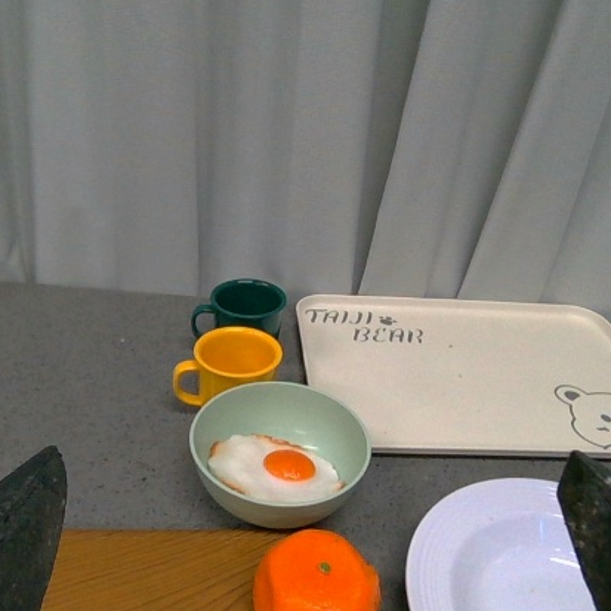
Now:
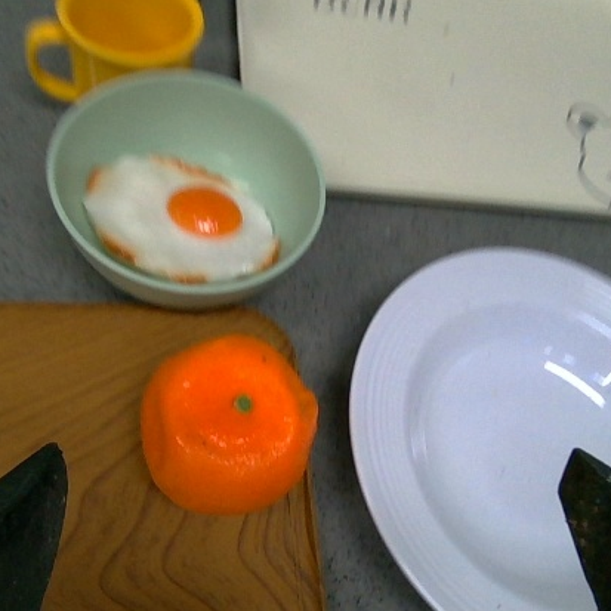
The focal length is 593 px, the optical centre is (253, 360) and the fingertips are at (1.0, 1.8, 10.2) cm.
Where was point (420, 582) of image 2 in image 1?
out of view
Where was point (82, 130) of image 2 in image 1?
[207, 419]
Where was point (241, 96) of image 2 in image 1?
[309, 390]
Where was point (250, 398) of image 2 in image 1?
[329, 564]
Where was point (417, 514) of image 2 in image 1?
out of view
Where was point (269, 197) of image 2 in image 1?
[333, 454]
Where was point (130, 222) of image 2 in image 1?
[240, 473]
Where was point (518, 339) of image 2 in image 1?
[539, 543]
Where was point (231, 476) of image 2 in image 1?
out of view
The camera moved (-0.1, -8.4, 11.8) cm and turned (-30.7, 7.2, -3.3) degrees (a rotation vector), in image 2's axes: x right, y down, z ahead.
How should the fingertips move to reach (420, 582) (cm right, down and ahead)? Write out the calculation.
Same point in image 1: out of view, so can't triangulate
Depth by eye ≈ 24.0 cm
Right of the camera = (x − centre x) × depth / focal length = (420 − 253) × 24.0 / 593 = 6.8 cm
Down from the camera = (y − centre y) × depth / focal length = (582 − 360) × 24.0 / 593 = 9.0 cm
From the fingertips = (right, down, depth) − fingertips = (6.8, 9.0, 24.0) − (1.0, 1.8, 10.2) = (5.8, 7.2, 13.8) cm
Between the fingers? no
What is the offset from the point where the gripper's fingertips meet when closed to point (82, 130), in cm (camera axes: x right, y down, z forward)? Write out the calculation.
Same point in image 1: (207, 419)
Lens distortion: small
Without the rotation = (207, 419) rotated by (30.7, -7.2, 3.3) degrees = (127, 75)
Parallax in y = 75 − 130 = -55 px
Pixels from centre = 75 − 360 = -285 px
Depth = (focal length × move down − pixels from centre × move ahead) / parallax = (593 × (-8.4) − (-285) × 11.8) / (-55) = (-4981.2 − (-3363)) / (-55) = -1618.2 / (-55) = 29.4 cm
Right of the camera = (x − centre x) × depth / focal length = (82 − 253) × 29.4 / 593 = -8.5 cm
Down from the camera = (y − centre y) × depth / focal length = (130 − 360) × 29.4 / 593 = -11.4 cm
From the fingertips = (right, down, depth) − fingertips = (-8.5, -11.4, 29.4) − (1.0, 1.8, 10.2) = (-9.5, -13.2, 19.2) cm
Between the fingers? no
